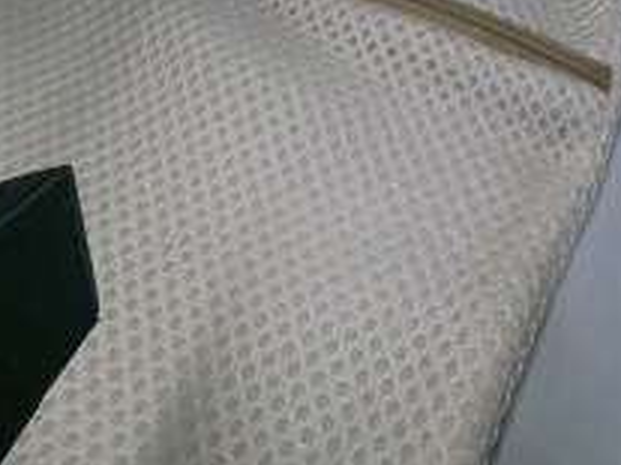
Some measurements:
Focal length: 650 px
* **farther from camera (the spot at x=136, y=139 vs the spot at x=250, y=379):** the spot at x=136, y=139
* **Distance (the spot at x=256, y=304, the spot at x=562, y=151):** 7.9 centimetres
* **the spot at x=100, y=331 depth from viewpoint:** 13.0 centimetres
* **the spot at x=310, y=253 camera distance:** 13.6 centimetres
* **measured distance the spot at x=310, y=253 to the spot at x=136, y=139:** 4.8 centimetres
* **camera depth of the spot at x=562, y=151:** 14.8 centimetres
